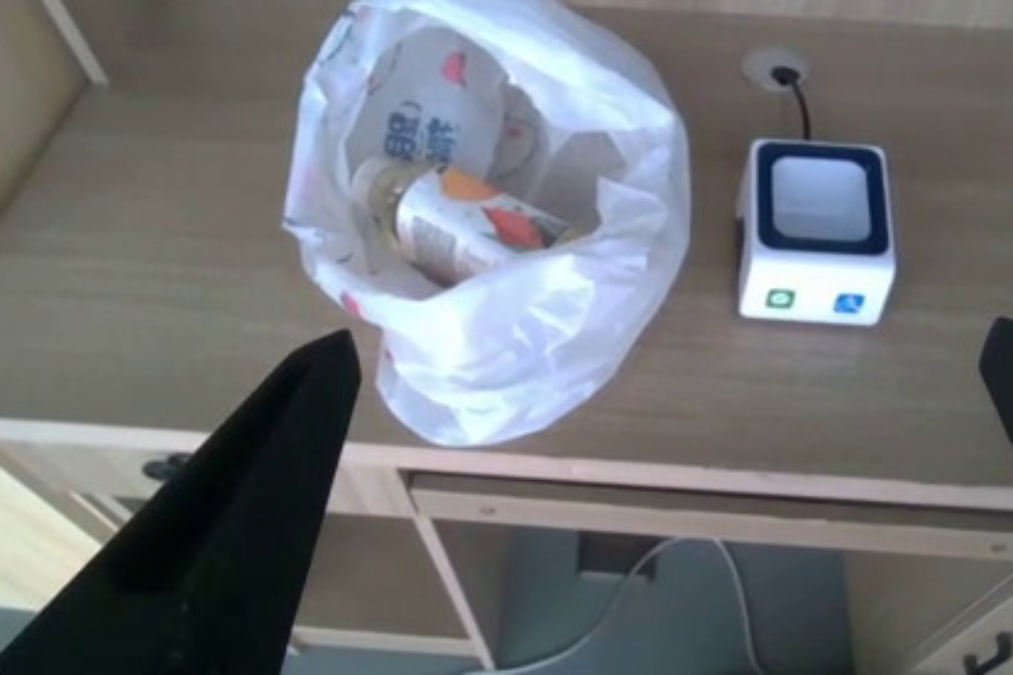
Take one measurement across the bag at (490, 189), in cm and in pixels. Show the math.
Actual size ~ 25.3 cm
Opposite edges: (324, 290), (661, 87)
Size in the image = sqrt((661 - 324)**2 + (290 - 87)**2) = 393 px
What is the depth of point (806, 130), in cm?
65.9
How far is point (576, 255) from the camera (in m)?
0.439
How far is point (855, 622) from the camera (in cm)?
112.6
